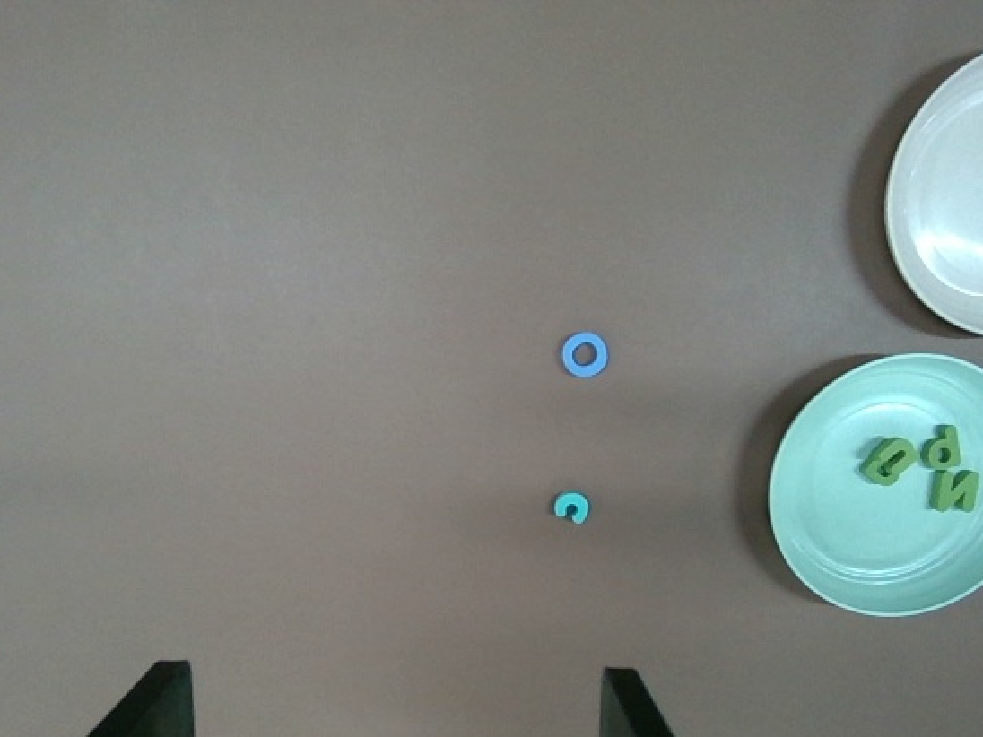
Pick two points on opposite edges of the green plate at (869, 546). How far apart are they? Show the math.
Real size: about 19.7 cm
Edge pixels: (889, 357), (889, 615)
Size in pixels = 615 - 357 = 258 px
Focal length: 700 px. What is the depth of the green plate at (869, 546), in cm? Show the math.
Distance from the camera = focal length * real size / size in pixels = 700 * 19.7 / 258 = 53.4 cm
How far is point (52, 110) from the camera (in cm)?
49.1
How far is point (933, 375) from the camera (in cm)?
49.9
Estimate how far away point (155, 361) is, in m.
0.520
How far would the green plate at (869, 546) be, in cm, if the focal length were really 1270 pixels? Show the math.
Distance from the camera = focal length * real size / size in pixels = 1270 * 19.7 / 258 = 97.0 cm
